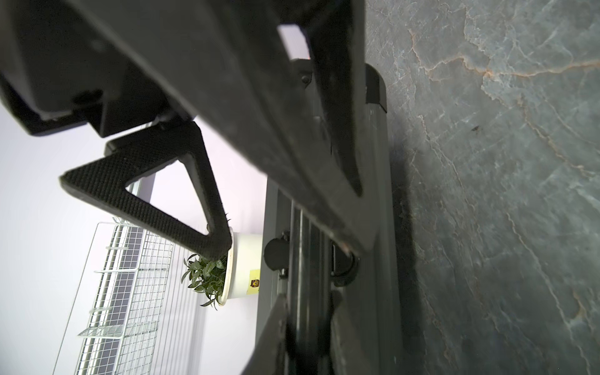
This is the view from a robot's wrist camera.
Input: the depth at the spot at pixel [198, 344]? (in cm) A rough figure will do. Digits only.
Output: 56
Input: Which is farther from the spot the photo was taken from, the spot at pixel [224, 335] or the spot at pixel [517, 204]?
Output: spot at pixel [224, 335]
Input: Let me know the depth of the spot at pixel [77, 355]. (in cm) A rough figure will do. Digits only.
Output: 45
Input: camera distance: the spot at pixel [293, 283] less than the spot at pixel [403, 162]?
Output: Yep.
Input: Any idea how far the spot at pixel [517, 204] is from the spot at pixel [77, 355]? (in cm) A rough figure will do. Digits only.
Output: 79
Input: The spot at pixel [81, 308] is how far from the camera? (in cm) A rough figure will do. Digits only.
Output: 47
